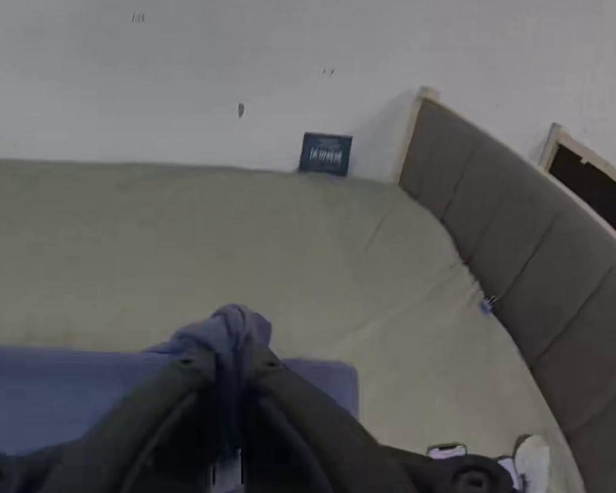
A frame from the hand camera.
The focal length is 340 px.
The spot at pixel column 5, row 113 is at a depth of 77.5 centimeters.
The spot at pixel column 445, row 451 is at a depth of 45.1 centimeters.
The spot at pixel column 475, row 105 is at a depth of 114.1 centimeters.
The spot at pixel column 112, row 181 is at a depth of 84.2 centimeters.
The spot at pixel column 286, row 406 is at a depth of 7.6 centimeters.
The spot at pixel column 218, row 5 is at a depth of 77.6 centimeters.
